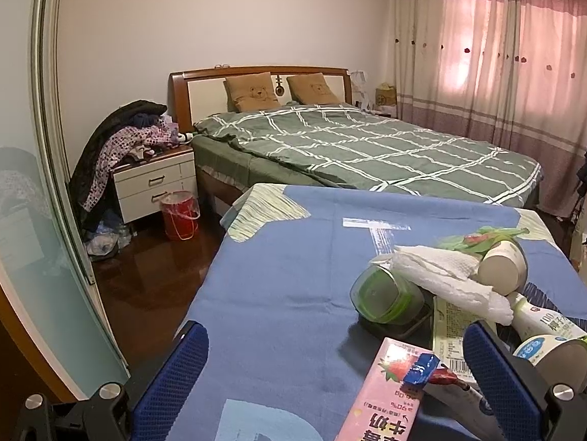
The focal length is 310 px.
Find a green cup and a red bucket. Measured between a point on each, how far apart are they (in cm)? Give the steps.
Green cup: at (385, 294), depth ~ 29.1 cm
Red bucket: at (179, 215), depth ~ 176.5 cm
Gap across the image ~ 100.2 cm
Depth gap = 176.5 - 29.1 = 147.4 cm
Total distance = sqrt(gap across the image**2 + depth gap**2) = sqrt(100.2**2 + 147.4**2) = 178.2 cm
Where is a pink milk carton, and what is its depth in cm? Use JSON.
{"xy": [377, 408], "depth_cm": 21.0}
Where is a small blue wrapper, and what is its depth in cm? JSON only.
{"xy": [419, 370], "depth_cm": 23.1}
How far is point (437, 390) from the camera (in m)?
0.219
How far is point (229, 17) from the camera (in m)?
1.956
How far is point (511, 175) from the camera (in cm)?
155.0
